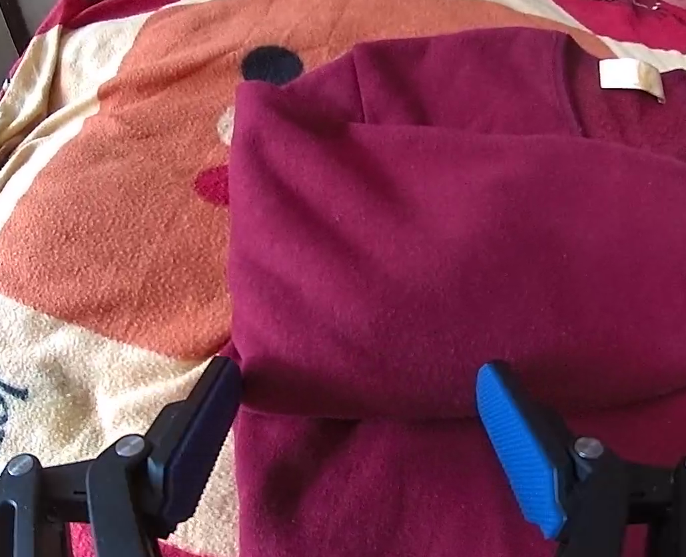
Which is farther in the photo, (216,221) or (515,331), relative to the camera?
(216,221)

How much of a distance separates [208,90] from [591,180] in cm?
20.7

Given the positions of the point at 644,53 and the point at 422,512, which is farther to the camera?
the point at 644,53

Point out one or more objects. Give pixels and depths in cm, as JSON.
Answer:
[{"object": "dark red garment", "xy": [507, 255], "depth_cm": 14.6}, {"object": "patterned fleece blanket", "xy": [108, 215], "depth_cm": 17.1}]

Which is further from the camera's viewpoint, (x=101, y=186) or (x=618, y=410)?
(x=101, y=186)

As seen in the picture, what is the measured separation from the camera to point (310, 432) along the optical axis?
0.12 metres

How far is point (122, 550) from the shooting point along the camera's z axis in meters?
0.05

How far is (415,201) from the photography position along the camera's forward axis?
0.530 ft

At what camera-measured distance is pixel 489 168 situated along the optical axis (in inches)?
6.68

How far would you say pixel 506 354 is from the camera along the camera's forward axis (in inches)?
5.16

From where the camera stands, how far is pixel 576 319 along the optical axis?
138mm

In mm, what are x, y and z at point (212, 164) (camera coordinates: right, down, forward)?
(-66, -56, 192)

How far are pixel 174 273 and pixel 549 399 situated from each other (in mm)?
156

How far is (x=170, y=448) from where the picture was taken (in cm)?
7.6

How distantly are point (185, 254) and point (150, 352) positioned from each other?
0.04m

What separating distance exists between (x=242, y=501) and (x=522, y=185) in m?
0.16

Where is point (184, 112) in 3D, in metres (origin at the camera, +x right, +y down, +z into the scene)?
(-0.088, -0.090, 0.200)

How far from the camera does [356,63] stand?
181 mm
